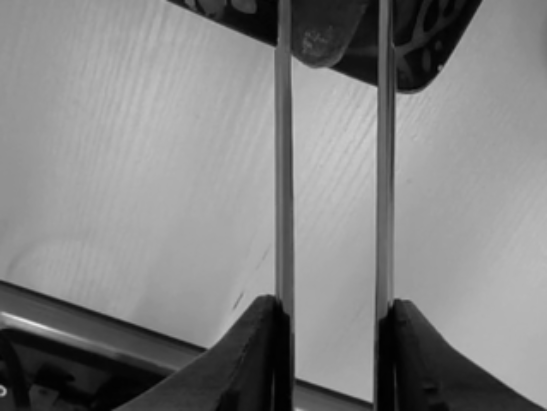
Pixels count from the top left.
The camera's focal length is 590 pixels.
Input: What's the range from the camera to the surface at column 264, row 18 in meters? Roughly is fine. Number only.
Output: 0.26
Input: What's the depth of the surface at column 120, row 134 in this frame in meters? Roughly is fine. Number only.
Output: 0.31
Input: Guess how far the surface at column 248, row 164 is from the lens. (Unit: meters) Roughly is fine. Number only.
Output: 0.31
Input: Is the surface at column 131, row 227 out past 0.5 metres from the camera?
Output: nope
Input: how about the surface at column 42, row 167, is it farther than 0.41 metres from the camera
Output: nope
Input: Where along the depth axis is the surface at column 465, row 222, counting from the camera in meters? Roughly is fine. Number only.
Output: 0.32
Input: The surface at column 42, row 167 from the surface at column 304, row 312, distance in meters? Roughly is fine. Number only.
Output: 0.16
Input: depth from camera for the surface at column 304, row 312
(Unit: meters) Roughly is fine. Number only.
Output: 0.35
